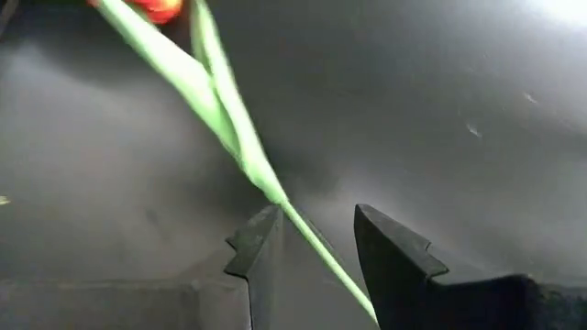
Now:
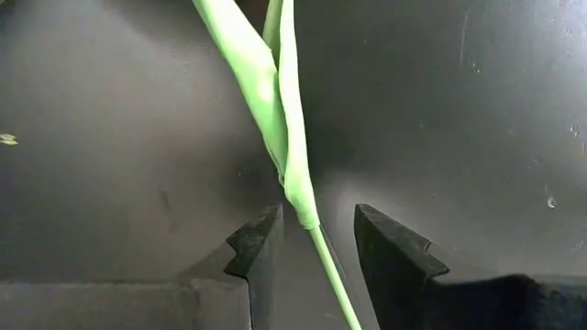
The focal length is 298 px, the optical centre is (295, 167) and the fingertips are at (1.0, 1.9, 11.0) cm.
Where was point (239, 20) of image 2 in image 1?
[171, 47]
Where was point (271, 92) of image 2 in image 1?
[213, 98]
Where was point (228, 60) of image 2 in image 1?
[171, 82]
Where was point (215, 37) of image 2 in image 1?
[155, 66]
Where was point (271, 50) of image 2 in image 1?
[203, 66]
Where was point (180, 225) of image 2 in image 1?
[171, 238]
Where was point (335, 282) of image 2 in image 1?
[336, 270]
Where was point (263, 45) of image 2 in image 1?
[196, 63]
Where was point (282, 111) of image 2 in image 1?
[224, 108]
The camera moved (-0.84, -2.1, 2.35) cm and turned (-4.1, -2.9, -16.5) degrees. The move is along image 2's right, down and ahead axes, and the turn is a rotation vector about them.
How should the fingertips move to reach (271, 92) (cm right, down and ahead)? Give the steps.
Match in image 1: (213, 98)
Lens distortion: small
Corrected for the turn = (213, 98) rotated by (4.1, 2.9, 16.5) degrees = (253, 58)
Shift in y = 58 - 92 = -34 px
Pixels from centre = 58 - 167 = -109 px
Depth = (focal length * move down - pixels from centre * move ahead) / shift = (298 * (-2.1) - (-109) * 2.35) / (-34) = (-625.8 - (-256.15)) / (-34) = -369.65 / (-34) = 10.9 cm
Right of the camera = (x - centre x) * depth / focal length = (271 - 295) * 10.9 / 298 = -0.9 cm
Down from the camera = (y - centre y) * depth / focal length = (92 - 167) * 10.9 / 298 = -2.7 cm
Offset = (right, down, depth) - fingertips = (-0.9, -2.7, 10.9) - (1.0, 1.9, 11.0) = (-1.9, -4.6, -0.1) cm
Is that point where the fingertips would close? no
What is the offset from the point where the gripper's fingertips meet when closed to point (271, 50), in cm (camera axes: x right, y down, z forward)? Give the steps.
Match in image 1: (203, 66)
Lens distortion: small
Corrected for the turn = (203, 66) rotated by (4.1, 2.9, 16.5) degrees = (253, 23)
Shift in y = 23 - 50 = -27 px
Pixels from centre = 23 - 167 = -144 px
Depth = (focal length * move down - pixels from centre * move ahead) / shift = (298 * (-2.1) - (-144) * 2.35) / (-27) = (-625.8 - (-338.4)) / (-27) = -287.4 / (-27) = 10.6 cm
Right of the camera = (x - centre x) * depth / focal length = (271 - 295) * 10.6 / 298 = -0.9 cm
Down from the camera = (y - centre y) * depth / focal length = (50 - 167) * 10.6 / 298 = -4.2 cm
Offset = (right, down, depth) - fingertips = (-0.9, -4.2, 10.6) - (1.0, 1.9, 11.0) = (-1.9, -6.1, -0.4) cm
Is that point where the fingertips would close? no
